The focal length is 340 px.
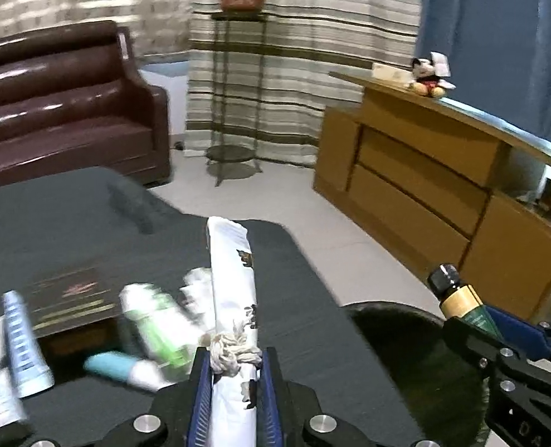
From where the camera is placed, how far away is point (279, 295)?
0.832 feet

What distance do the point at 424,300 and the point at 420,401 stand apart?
0.897 metres

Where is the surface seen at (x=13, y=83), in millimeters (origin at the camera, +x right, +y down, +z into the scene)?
(-1414, -864, 1401)

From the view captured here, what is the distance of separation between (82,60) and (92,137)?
632mm

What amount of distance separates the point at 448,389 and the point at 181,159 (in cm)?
206.2

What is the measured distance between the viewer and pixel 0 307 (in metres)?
0.198

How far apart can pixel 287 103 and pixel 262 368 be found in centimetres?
204.8

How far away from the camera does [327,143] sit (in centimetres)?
168.4

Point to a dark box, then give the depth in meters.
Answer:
[73, 308], 0.176 meters

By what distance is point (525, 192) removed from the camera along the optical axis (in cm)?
94.1

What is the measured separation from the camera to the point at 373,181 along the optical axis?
1.443 m

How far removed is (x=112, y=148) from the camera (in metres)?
1.496

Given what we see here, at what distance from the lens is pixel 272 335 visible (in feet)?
0.716

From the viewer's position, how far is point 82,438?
133mm

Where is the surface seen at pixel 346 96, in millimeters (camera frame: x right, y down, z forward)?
(417, -740, 1863)

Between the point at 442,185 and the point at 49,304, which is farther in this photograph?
the point at 442,185

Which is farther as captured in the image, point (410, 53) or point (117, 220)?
point (410, 53)

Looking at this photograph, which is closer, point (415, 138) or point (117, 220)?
point (117, 220)
